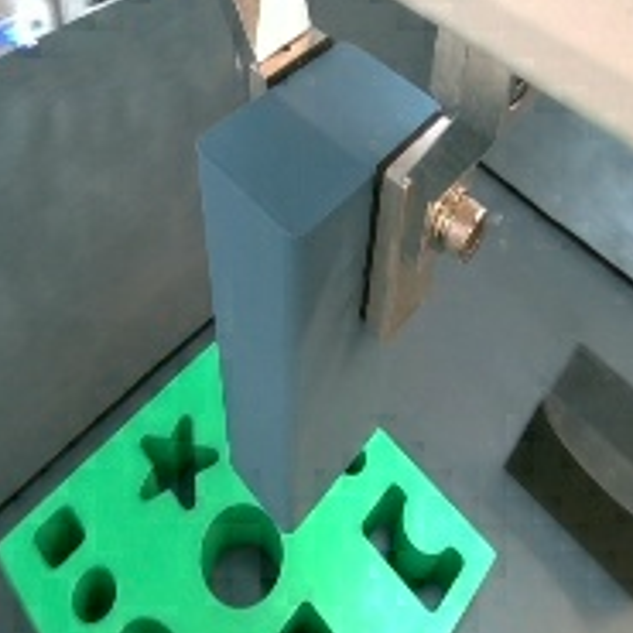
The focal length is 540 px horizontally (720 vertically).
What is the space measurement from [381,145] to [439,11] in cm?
3.9

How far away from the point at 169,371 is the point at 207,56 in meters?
0.211

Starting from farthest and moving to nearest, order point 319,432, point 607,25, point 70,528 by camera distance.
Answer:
point 70,528
point 319,432
point 607,25

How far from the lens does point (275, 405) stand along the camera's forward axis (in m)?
0.137

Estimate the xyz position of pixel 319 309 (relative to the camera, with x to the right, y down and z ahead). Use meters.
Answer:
(0.001, -0.001, 0.120)

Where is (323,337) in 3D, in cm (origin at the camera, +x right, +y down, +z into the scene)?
(0.2, 0.4, 12.7)

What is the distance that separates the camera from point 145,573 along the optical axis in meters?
0.320

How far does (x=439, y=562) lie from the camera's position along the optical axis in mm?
356

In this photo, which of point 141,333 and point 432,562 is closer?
point 432,562

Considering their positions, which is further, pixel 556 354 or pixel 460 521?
pixel 556 354

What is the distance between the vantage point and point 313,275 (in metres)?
0.112

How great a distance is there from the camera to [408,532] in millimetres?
348

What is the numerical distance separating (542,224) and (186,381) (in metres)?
0.405

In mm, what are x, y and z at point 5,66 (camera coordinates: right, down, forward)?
(-222, -133, 383)

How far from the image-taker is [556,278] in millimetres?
545

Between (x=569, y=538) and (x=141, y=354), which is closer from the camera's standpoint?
(x=569, y=538)

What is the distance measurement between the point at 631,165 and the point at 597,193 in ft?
0.222

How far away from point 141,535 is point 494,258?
0.395 m

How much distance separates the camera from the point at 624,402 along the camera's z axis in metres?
0.437

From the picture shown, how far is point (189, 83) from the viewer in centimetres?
47.1

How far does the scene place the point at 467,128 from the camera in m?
0.110

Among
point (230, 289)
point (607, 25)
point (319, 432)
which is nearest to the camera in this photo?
point (607, 25)

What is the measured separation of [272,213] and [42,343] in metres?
0.355
